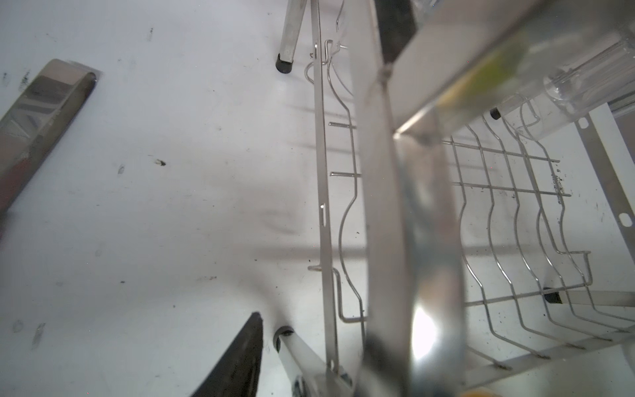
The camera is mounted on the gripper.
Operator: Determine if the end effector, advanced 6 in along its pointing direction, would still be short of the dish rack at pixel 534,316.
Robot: no
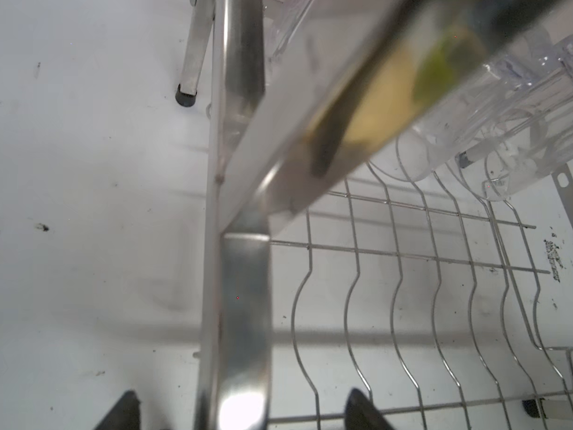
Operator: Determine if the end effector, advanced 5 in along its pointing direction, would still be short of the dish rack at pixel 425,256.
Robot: yes
